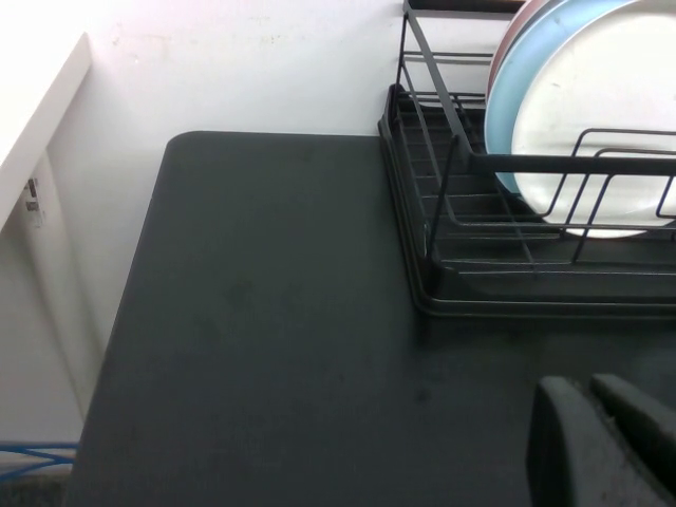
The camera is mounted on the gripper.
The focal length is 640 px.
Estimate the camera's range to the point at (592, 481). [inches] 3.1 inches.
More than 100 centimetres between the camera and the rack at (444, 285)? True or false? False.
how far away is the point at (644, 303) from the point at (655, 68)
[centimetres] 18.5 centimetres.
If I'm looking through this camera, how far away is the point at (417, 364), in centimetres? 43.5 centimetres.
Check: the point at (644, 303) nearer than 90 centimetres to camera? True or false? True.
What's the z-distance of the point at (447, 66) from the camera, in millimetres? 678 millimetres.
